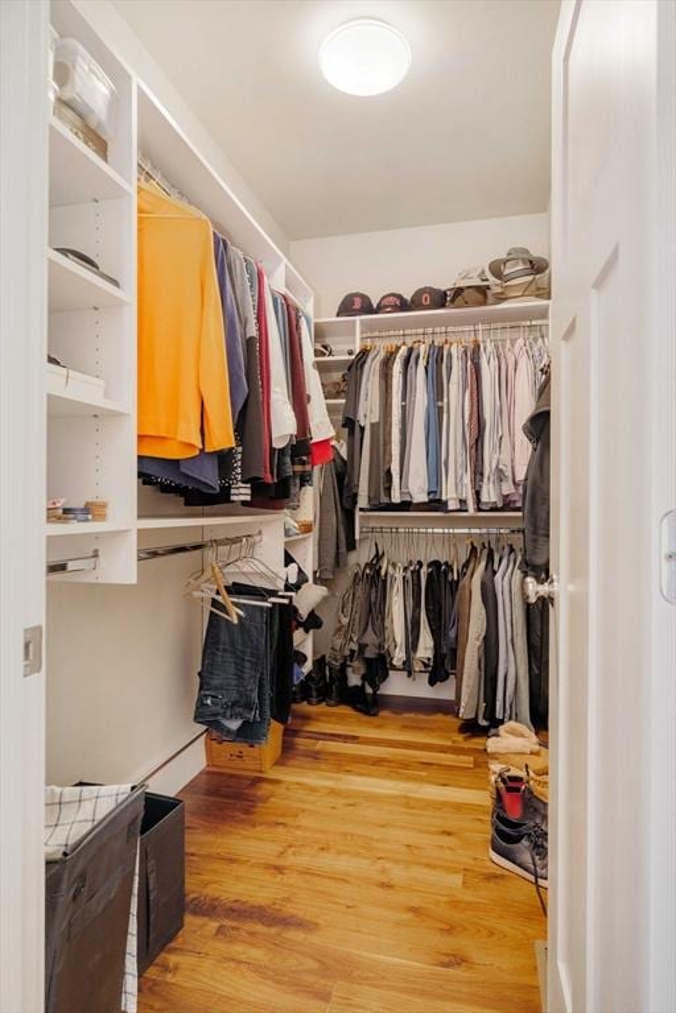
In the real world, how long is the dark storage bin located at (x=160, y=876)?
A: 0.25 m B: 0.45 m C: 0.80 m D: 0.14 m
B: 0.45 m
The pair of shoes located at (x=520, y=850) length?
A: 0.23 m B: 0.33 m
B: 0.33 m
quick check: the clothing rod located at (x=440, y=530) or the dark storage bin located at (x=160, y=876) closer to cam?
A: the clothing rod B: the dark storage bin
B: the dark storage bin
